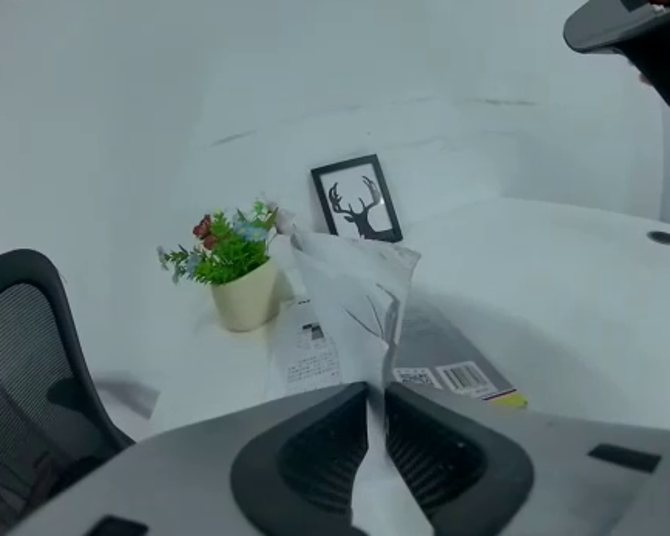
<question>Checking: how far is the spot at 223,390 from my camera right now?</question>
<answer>242 mm or so.</answer>
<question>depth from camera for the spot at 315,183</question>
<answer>About 488 mm from the camera.</answer>
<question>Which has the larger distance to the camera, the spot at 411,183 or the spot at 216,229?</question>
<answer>The spot at 411,183 is the farther one.</answer>
